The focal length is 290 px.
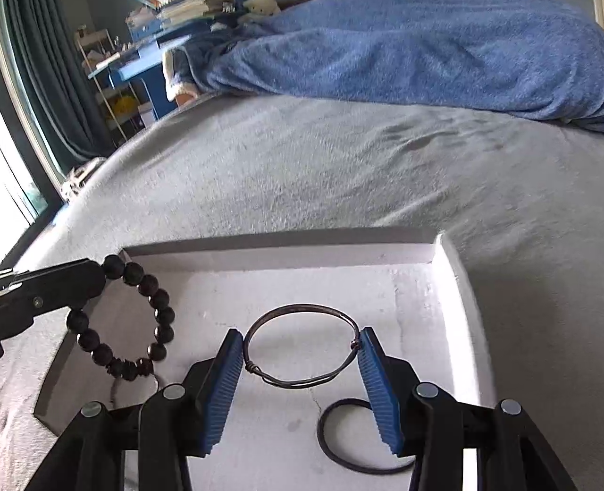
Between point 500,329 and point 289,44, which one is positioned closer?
point 500,329

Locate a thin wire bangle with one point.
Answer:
[301,347]

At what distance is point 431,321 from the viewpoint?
0.174 meters

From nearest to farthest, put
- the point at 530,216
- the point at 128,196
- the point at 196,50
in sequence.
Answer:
the point at 530,216, the point at 128,196, the point at 196,50

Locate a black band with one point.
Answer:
(362, 436)

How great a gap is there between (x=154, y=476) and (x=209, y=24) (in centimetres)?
130.7

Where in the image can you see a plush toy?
[261, 4]

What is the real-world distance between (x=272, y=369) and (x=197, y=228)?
19.9 cm

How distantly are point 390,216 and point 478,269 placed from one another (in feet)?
0.324

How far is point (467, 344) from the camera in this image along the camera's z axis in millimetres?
136

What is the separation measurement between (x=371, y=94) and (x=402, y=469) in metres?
0.708

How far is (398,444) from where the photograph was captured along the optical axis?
59 millimetres

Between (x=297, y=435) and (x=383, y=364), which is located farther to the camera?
(x=297, y=435)

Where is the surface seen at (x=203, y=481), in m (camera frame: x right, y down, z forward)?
(-0.057, 0.135, 0.119)

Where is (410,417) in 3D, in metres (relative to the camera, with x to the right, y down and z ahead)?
(0.030, 0.046, 0.065)

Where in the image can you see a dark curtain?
(46, 73)

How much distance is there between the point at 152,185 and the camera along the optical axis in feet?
1.410

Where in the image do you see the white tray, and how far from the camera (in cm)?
(448, 286), 17.3 cm

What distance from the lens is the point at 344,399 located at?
5.80 inches

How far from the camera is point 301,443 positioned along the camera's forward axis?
13.3 centimetres

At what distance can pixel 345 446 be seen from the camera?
0.128 m

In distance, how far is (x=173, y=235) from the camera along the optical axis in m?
0.312
